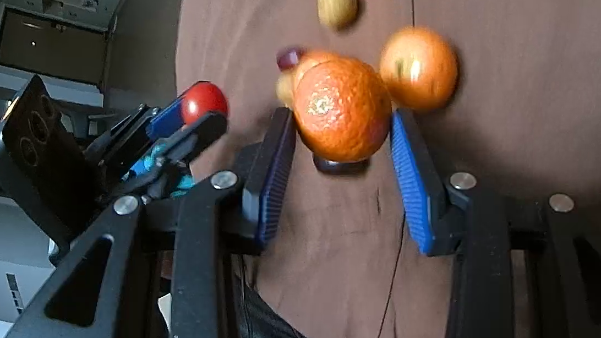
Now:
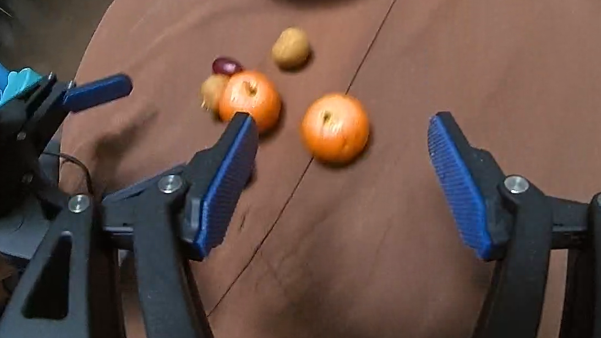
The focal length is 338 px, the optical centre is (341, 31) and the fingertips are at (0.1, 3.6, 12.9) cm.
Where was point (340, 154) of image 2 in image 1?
[433, 95]
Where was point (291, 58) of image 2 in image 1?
[341, 15]
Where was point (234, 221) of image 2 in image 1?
[368, 203]
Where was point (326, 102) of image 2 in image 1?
[392, 50]
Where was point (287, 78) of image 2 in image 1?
[350, 36]
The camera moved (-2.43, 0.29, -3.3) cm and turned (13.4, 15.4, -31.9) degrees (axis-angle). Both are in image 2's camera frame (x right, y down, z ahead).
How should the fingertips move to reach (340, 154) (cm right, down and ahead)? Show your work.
Match in image 1: (433, 95)
Lens distortion: small
With the camera's turn undone = (433, 95) rotated by (-13.4, -15.4, 31.9) degrees = (275, 194)
Disparity in x = 275 - 340 = -65 px
Pixels from centre = 275 - 341 = -66 px
Depth = (focal length × move right - pixels from centre × move ahead) / disparity = (338 × (-2.43) - (-66) × (-3.3)) / (-65) = (-821.34 - 217.8) / (-65) = -1039.14 / (-65) = 16.0 cm
Right of the camera ≈ -0.1 cm
Down from the camera ≈ 6.1 cm
From the fingertips = (right, down, depth) - fingertips = (-0.1, 6.1, 16.0) - (0.1, 3.6, 12.9) = (-0.2, 2.5, 3.1) cm
Between the fingers? no
